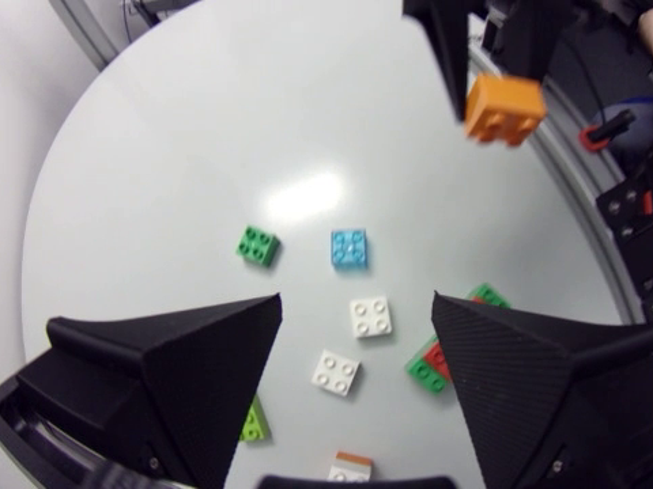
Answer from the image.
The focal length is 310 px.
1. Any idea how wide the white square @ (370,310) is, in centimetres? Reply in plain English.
The white square @ (370,310) is approximately 3.3 centimetres in width.
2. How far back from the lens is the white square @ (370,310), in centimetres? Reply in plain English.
Relative to the camera, the white square @ (370,310) sits at a depth of 25.0 centimetres.
